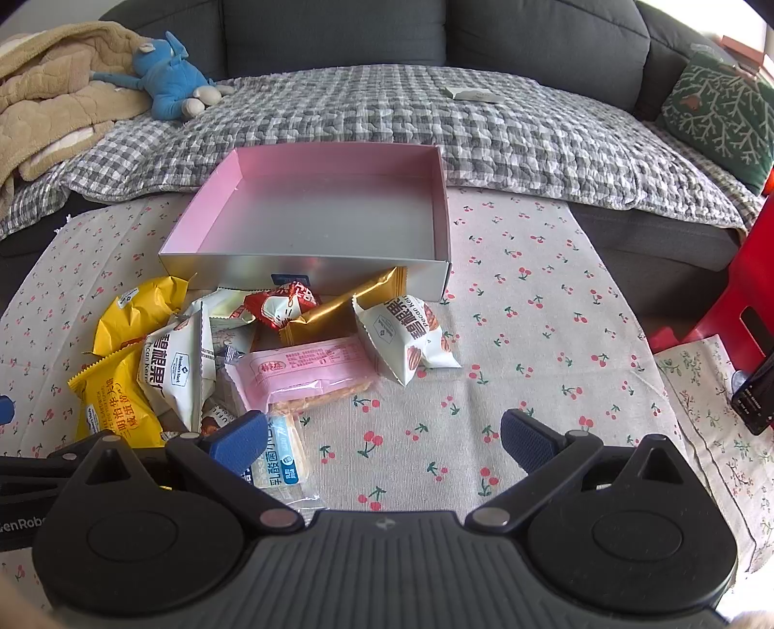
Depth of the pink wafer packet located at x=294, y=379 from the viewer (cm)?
Roughly 19.4 cm from the viewpoint.
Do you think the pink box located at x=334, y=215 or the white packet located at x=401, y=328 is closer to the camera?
The nearer one is the white packet.
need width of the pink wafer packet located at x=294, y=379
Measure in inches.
Around 1.5 in across.
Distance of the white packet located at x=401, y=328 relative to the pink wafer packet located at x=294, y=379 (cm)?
Looks like 7.0 cm.
